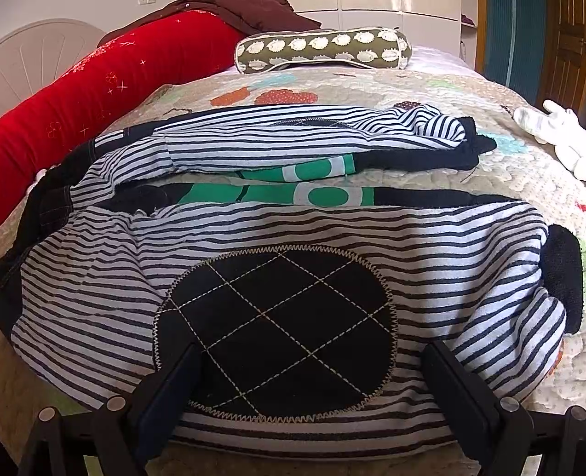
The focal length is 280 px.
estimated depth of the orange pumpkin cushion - Not found
